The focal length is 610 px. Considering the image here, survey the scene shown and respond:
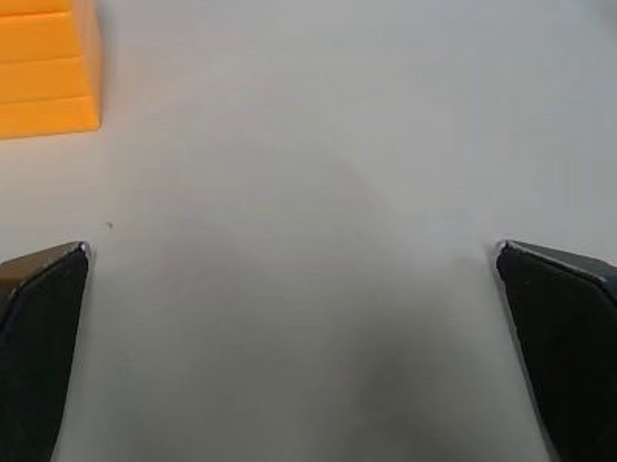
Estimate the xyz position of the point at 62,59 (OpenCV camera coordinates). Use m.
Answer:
(-0.046, -0.032, 0.110)

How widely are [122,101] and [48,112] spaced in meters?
0.018

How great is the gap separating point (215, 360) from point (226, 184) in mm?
37

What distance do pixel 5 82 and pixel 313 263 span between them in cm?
6.8

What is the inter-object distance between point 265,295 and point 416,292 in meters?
0.025

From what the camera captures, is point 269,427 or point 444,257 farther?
point 444,257

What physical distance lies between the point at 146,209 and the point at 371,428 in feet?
0.181

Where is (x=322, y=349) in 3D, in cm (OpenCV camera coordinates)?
(0.2, 1.9, 9.7)

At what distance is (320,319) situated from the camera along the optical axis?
100 mm

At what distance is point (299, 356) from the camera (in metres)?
0.096

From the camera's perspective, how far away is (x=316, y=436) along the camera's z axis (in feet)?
0.286

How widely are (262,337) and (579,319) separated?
4.5 cm

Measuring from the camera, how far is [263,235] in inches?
4.32

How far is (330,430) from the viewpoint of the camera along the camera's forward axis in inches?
3.48

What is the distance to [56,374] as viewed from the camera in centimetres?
8.2

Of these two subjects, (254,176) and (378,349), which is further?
(254,176)

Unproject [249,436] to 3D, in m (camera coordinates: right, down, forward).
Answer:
(-0.009, 0.029, 0.086)

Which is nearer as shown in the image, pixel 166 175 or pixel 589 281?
pixel 589 281

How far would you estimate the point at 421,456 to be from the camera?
87 mm

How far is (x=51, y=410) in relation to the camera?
8.0cm

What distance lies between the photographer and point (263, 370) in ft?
0.304
